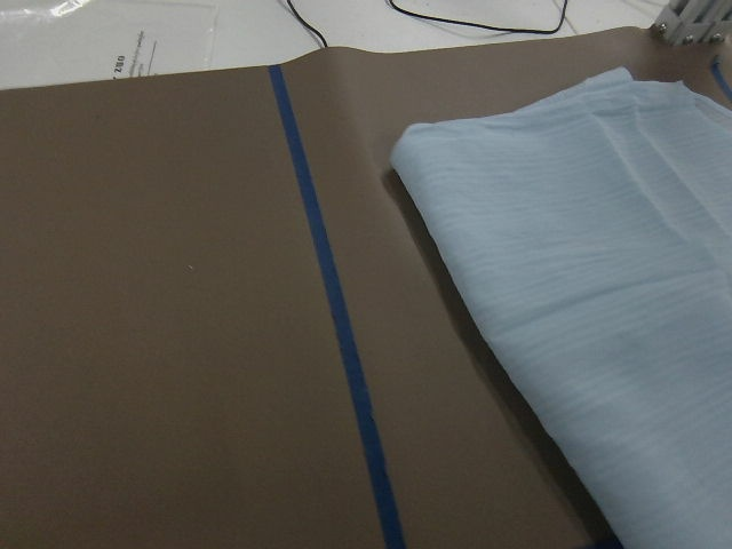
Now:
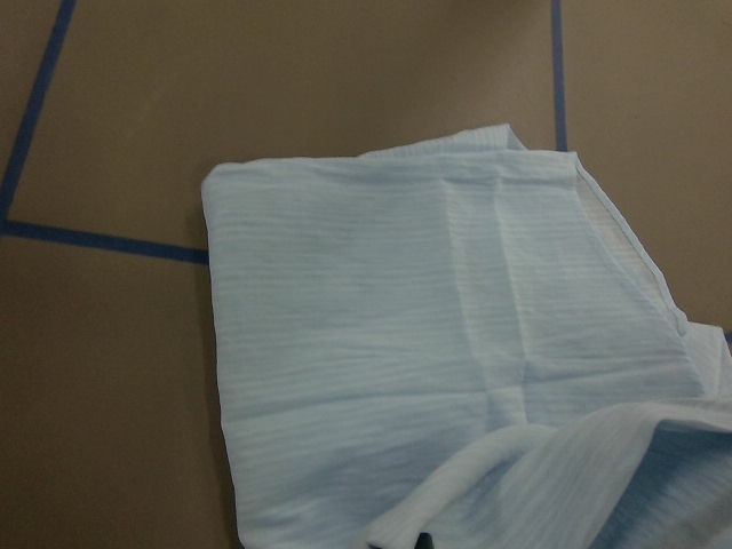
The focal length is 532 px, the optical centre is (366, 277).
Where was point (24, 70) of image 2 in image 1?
[331, 397]
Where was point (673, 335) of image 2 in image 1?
out of view
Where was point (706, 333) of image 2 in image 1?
out of view
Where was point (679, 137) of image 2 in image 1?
out of view
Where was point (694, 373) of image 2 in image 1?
out of view
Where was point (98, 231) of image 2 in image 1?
out of view
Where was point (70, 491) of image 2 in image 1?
out of view
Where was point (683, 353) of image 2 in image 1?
out of view
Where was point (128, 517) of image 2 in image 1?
out of view
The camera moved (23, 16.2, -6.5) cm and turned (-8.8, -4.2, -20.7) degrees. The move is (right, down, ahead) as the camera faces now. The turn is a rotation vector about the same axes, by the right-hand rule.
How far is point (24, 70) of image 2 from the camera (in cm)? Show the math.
Same point in image 1: (331, 397)
Lens distortion: small
Corrected for the turn = (331, 397) rotated by (8.8, 4.2, 20.7) degrees = (345, 302)
Disparity in x = 345 − 24 = 321 px
Pixels from centre = 345 − 366 = -21 px
Depth = (focal length × move right − pixels from centre × move ahead) / disparity = (532 × 23 − (-21) × (-6.5)) / 321 = (12236 − 136.5) / 321 = 12099.5 / 321 = 37.7 cm
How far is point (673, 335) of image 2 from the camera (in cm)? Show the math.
Same point in image 1: out of view, so can't triangulate
Depth ≈ 40.0 cm
